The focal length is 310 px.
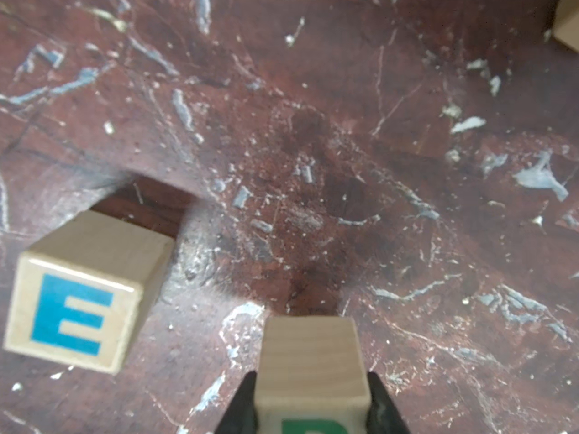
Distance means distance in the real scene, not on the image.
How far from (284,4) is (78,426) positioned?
0.170 metres

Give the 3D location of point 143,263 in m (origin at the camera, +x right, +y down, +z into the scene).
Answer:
(-0.042, 0.012, 0.092)

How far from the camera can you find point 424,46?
95mm

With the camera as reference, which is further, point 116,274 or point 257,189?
point 257,189

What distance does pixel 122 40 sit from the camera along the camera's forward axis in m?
0.091

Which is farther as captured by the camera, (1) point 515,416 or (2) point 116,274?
(1) point 515,416

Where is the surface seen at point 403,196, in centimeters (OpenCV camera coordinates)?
(4.2, -0.7, 11.1)

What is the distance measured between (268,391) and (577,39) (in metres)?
0.136

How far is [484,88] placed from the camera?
100 millimetres

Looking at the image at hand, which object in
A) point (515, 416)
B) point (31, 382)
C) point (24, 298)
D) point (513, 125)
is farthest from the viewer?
point (515, 416)

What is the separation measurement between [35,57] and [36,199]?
0.131 feet

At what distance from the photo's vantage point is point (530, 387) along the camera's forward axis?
0.488ft

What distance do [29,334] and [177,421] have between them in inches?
3.08

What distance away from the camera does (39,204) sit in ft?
0.343

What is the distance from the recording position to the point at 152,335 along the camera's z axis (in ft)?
0.406

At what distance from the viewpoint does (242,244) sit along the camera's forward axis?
0.113 m

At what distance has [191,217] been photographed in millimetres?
109

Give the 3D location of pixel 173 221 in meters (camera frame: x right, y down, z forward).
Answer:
(-0.039, 0.001, 0.109)

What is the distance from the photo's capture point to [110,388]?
0.428ft

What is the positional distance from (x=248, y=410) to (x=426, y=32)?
114mm

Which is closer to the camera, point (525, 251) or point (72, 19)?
point (72, 19)

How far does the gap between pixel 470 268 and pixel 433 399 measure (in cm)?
6.7

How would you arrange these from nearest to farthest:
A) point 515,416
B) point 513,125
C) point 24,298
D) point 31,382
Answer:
point 24,298
point 513,125
point 31,382
point 515,416
